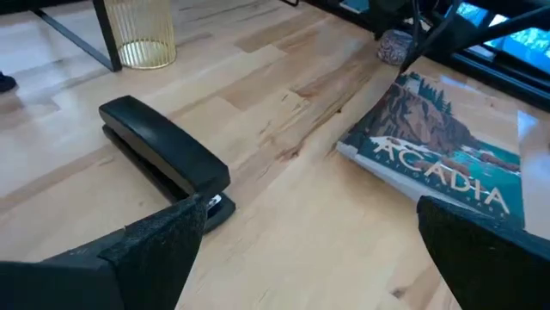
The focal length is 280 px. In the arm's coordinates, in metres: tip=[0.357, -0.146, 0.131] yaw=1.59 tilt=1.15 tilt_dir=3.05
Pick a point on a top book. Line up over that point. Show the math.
Top book: at (434, 140)
Where the gripper would land: (250, 308)
Offset right in the image ≈ 0.182 m
Offset up in the image ≈ 0.162 m
Image right, in the arm's axes = (cos(yaw), sin(yaw)) = (cos(1.59), sin(1.59)) = (-0.019, 1.000)
Image up, in the arm's axes = (-sin(yaw), cos(yaw)) = (-1.000, -0.019)
Move = offset right · image right + offset up · image up = 0.182 · (-0.019, 1.000) + 0.162 · (-1.000, -0.019) = (-0.165, 0.179) m
Target = tip + move = (0.357, -0.146) + (-0.165, 0.179) = (0.192, 0.033) m
Distance to move = √((-0.165)² + 0.179²) = 0.243 m
Already lined up (within 0.02 m)? 0.243 ≥ 0.02, so no
